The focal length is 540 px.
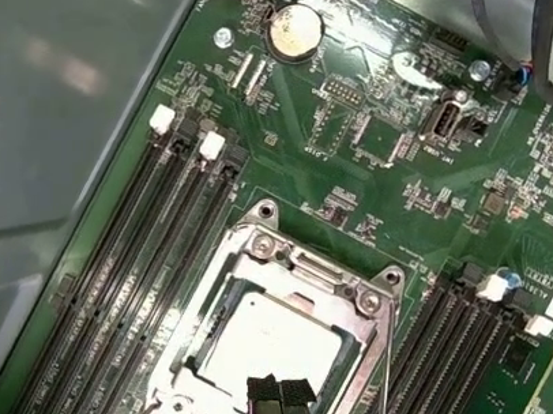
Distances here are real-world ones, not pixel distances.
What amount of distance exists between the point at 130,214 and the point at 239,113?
58 millimetres

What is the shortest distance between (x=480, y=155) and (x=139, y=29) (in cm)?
13.7

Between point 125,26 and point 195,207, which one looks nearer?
point 125,26

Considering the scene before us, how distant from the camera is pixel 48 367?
0.681ft

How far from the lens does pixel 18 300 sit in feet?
0.659

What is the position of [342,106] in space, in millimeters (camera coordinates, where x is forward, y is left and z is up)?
(212, -26, 39)

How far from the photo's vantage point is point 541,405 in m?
0.219

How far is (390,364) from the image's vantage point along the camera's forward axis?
215mm

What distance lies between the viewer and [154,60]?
0.658ft

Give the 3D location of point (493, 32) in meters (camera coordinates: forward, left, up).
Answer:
(0.219, -0.087, 0.071)

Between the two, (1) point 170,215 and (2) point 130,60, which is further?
(1) point 170,215

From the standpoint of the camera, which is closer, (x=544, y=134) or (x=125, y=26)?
(x=125, y=26)

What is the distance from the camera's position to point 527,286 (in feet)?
0.714

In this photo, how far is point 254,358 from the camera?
0.674 ft

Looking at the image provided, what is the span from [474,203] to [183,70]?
0.126 meters

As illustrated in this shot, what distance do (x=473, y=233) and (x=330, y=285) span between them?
6.1 centimetres

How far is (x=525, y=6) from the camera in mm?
228
